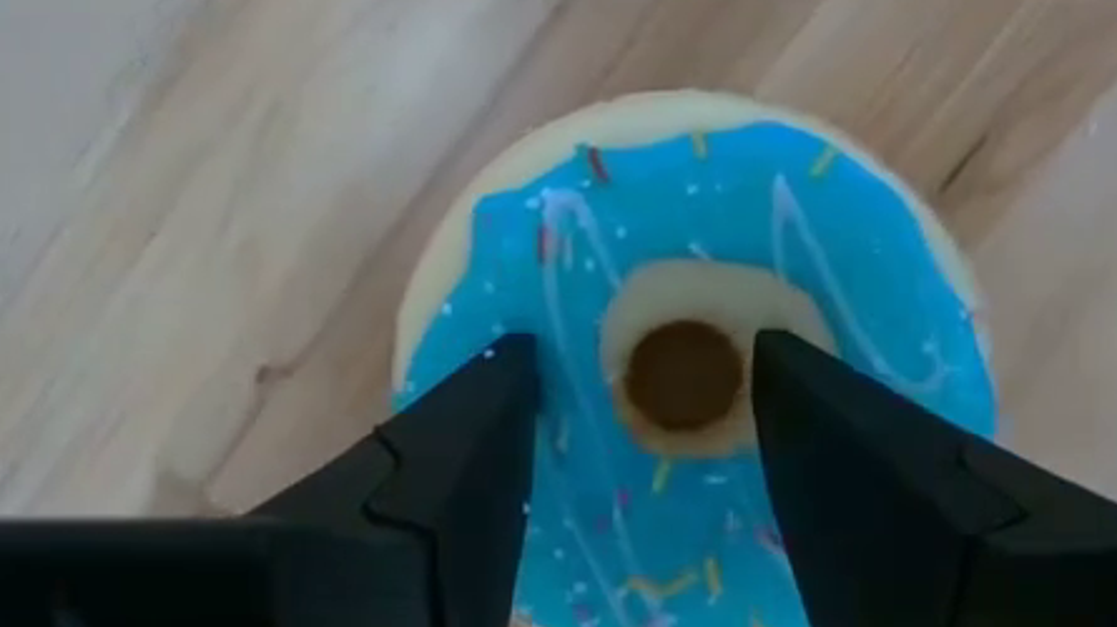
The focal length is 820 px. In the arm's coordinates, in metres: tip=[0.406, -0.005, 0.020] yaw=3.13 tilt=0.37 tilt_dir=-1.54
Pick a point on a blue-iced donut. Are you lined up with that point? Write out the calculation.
Blue-iced donut: pixel (704, 254)
Where the gripper would land: (653, 373)
Gap right in the picture ≈ 0.006 m
Gap up in the picture ≈ 0.016 m
Picture right, in the arm's axes = (cos(yaw), sin(yaw)) = (cos(3.13), sin(3.13)) = (-1.000, 0.012)
Picture up, in the arm's axes = (-sin(yaw), cos(yaw)) = (-0.012, -1.000)
Move = gap right * picture right + gap up * picture up = 0.006 * (-1.000, 0.012) + 0.016 * (-0.012, -1.000) = (-0.006, -0.016) m
Target = tip + move = (0.406, -0.005) + (-0.006, -0.016) = (0.400, -0.021) m
Length of the move = sqrt((-0.006)^2 + (-0.016)^2) = 0.017 m
Lined up (within 0.02 m)? 0.017 < 0.02, so yes
